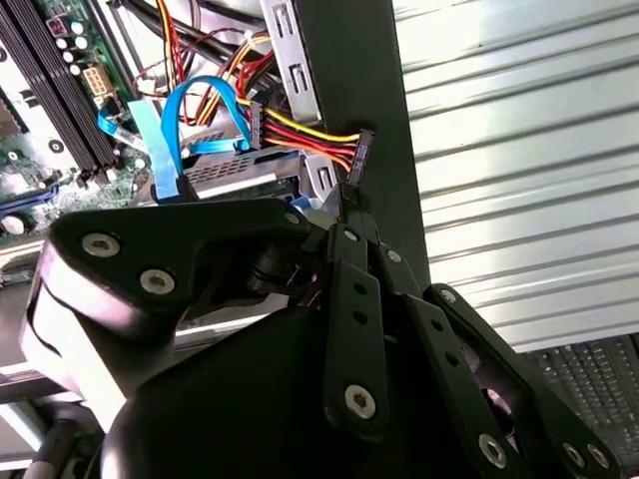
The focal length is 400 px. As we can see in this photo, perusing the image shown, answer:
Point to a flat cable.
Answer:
(165, 120)

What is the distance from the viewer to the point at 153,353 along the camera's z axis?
73mm

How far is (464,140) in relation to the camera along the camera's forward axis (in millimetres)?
355

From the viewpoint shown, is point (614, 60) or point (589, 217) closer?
point (614, 60)

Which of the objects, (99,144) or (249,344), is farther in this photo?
(99,144)

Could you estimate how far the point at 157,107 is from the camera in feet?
1.061

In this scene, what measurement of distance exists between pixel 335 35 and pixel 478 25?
0.211 metres

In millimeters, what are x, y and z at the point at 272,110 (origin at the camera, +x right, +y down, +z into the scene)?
(-20, -54, 167)

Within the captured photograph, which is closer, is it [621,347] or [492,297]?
[492,297]

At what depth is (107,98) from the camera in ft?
0.982

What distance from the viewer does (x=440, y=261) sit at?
426 millimetres

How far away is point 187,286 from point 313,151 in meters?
0.121

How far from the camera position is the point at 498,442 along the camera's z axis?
6.9 cm

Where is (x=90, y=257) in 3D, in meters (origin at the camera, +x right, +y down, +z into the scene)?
(-0.040, 0.004, 0.069)

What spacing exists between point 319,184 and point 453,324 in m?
0.099

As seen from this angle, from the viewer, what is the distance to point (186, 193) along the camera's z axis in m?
0.146

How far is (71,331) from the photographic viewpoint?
69 mm
